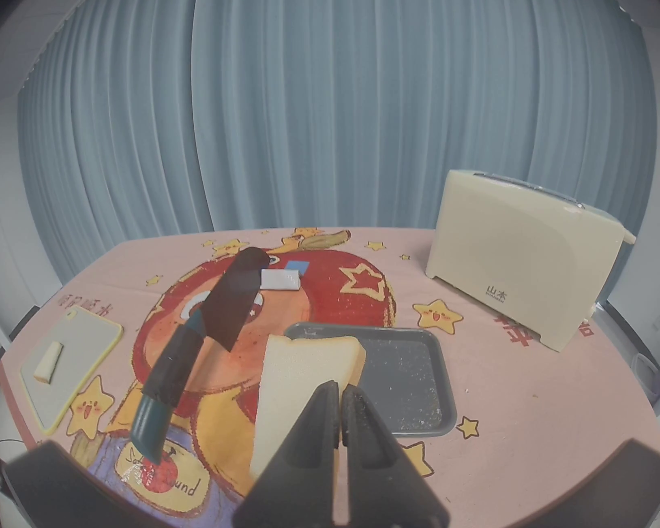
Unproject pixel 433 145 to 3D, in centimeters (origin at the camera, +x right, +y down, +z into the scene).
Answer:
(43.9, -52.2, 78.9)

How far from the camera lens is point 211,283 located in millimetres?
319

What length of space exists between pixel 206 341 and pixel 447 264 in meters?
0.324

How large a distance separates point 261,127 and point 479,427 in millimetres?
1134

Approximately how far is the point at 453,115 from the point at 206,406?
1166 millimetres

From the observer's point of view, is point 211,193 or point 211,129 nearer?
point 211,129

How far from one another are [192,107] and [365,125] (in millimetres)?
777

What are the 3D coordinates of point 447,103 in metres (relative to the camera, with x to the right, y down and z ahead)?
(0.489, -0.699, 0.702)

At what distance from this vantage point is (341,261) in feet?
1.178

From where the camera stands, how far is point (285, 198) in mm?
982

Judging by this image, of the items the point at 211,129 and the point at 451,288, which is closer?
the point at 451,288

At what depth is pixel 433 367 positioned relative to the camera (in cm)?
16.7

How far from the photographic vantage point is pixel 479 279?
23.0 cm

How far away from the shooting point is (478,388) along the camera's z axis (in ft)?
0.480

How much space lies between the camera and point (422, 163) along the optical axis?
2.703 ft

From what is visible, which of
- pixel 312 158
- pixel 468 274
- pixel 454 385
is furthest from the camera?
pixel 312 158

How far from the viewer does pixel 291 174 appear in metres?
0.914

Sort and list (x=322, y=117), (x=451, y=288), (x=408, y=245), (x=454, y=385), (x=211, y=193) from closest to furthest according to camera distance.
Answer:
(x=454, y=385) → (x=451, y=288) → (x=408, y=245) → (x=322, y=117) → (x=211, y=193)

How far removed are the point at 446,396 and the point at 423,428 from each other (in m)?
0.033

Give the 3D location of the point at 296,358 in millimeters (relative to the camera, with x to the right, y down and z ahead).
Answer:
(-18, 49, 103)

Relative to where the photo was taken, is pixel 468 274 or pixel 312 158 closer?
pixel 468 274

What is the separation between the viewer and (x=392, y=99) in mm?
719

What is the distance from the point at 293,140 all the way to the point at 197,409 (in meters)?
0.961
